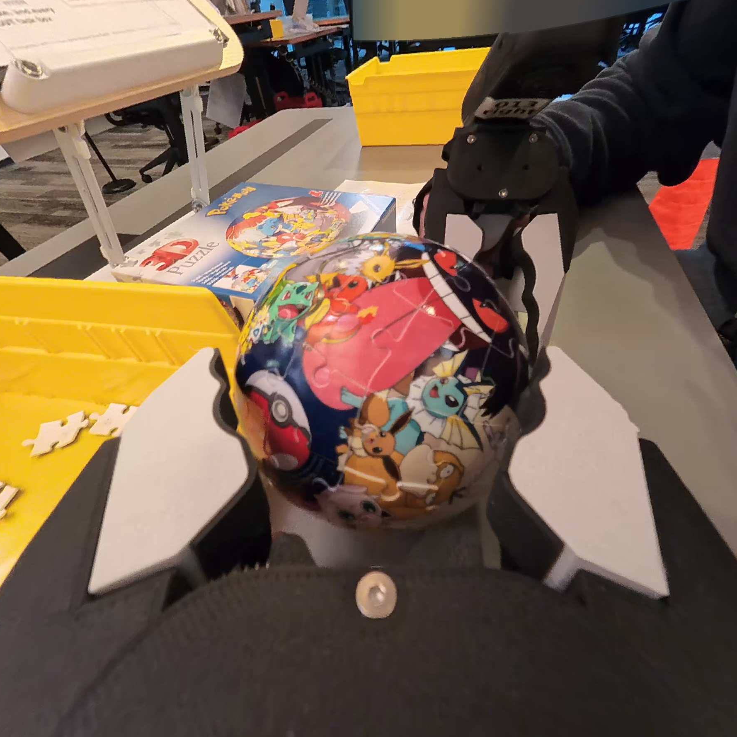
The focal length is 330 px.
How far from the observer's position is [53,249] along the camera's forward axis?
45.5cm

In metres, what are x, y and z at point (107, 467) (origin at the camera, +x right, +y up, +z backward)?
(-0.057, -0.021, -0.075)

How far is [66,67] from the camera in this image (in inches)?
8.58

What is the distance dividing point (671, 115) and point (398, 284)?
0.448m

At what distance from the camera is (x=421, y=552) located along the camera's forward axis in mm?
171

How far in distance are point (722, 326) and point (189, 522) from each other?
15.45 inches

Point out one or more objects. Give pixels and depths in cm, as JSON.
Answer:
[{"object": "puzzle box", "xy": [282, 232], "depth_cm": 31.2}, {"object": "puzzle ball", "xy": [377, 379], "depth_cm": 9.8}, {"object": "yellow bin", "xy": [89, 353], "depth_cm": 21.9}, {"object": "document stand", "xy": [110, 30], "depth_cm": 26.8}]

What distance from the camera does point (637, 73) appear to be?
13.12 inches

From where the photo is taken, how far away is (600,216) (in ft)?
1.224

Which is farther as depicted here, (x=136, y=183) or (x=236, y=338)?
(x=136, y=183)

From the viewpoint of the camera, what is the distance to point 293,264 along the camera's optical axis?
128mm

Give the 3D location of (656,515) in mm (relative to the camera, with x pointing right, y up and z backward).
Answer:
(55, -28, -62)

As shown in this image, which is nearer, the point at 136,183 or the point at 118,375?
the point at 118,375

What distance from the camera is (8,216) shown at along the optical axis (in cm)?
251.2

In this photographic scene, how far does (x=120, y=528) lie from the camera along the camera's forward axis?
0.209 feet

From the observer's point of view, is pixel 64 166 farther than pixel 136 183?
Yes

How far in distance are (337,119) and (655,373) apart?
2.800ft

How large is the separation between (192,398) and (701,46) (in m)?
0.504
